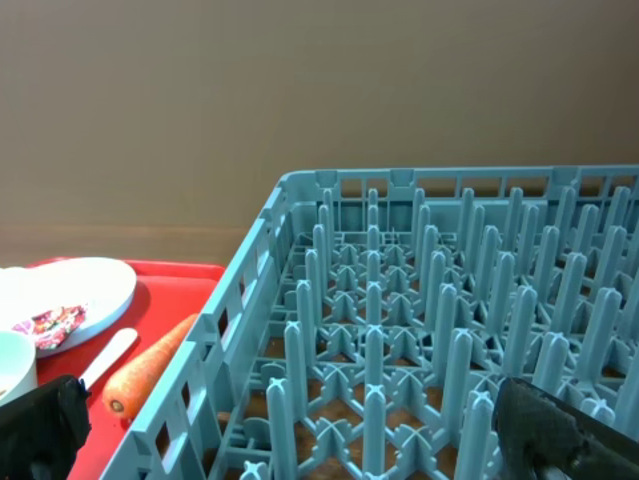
Question: How much further from the lens than the surface at (248,338) is the surface at (541,96)?
1. 19.1 inches 2. 6.6 inches 3. 11.2 inches 4. 32.6 inches
Answer: 2.

